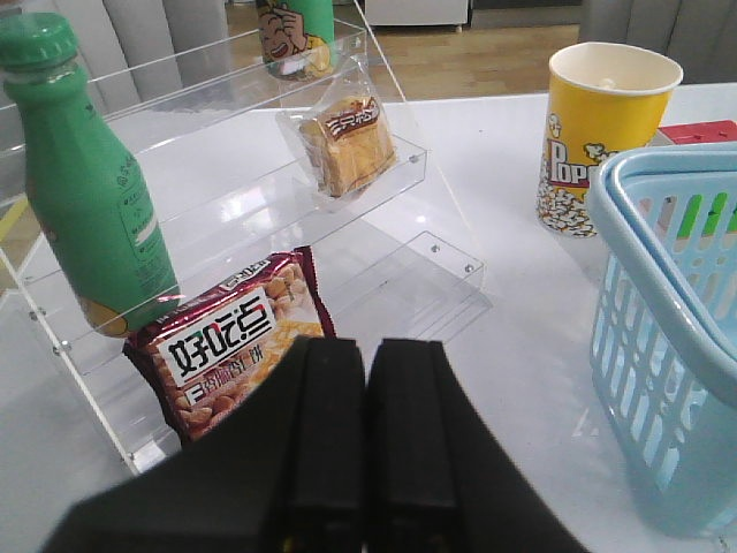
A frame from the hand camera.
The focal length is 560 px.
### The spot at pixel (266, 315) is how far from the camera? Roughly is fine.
401mm

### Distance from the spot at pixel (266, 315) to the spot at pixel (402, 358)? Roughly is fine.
308mm

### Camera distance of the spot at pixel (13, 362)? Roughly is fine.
510mm

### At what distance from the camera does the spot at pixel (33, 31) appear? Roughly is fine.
276mm

